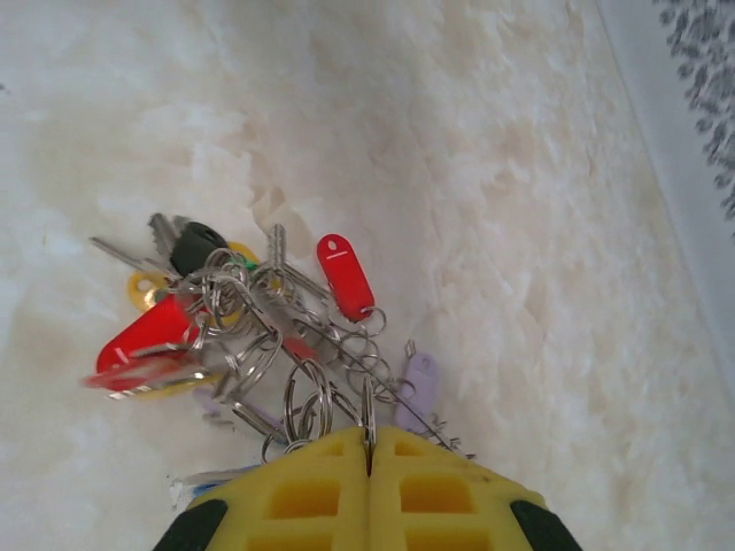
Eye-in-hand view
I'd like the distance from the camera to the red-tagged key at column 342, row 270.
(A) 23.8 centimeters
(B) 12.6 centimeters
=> A
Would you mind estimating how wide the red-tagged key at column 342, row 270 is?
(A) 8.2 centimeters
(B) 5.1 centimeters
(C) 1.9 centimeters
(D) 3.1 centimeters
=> C
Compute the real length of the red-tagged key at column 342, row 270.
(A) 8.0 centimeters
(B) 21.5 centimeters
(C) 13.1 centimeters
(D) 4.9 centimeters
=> D
